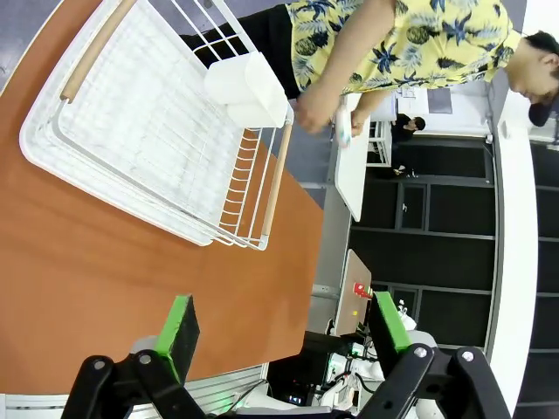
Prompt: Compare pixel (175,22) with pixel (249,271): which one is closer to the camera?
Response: Pixel (249,271).

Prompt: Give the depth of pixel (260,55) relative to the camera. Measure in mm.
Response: About 501 mm.

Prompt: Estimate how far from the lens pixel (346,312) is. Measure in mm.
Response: About 2149 mm.

